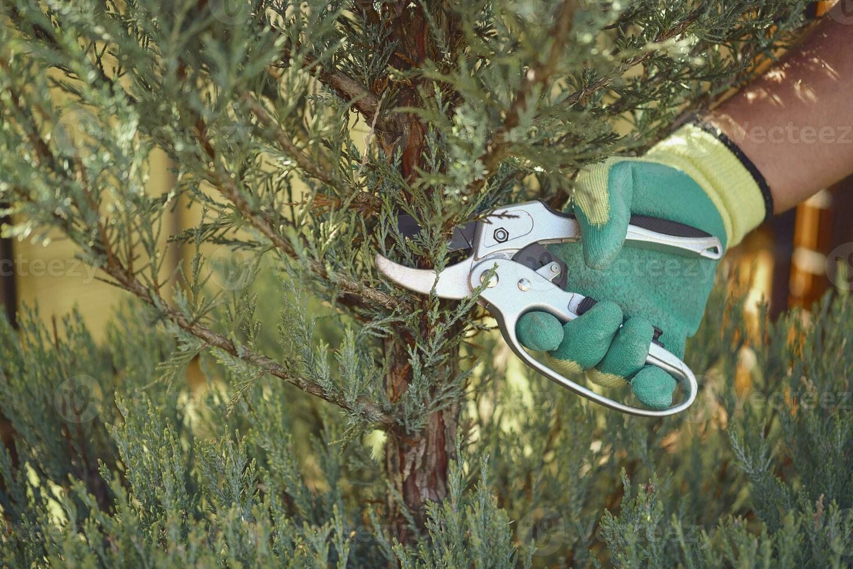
What does the green gardening glove at 642,273 measure across?
Around 9.8 centimetres.

How far does the pruning shears at 544,280 extend at its longest?
Around 18.9 centimetres.

the green gardening glove at 642,273 or the thuja branch at 230,346 nearer to camera
The thuja branch.

What is the longest measurement of the shear handle at 562,305?
Around 14.2 centimetres.

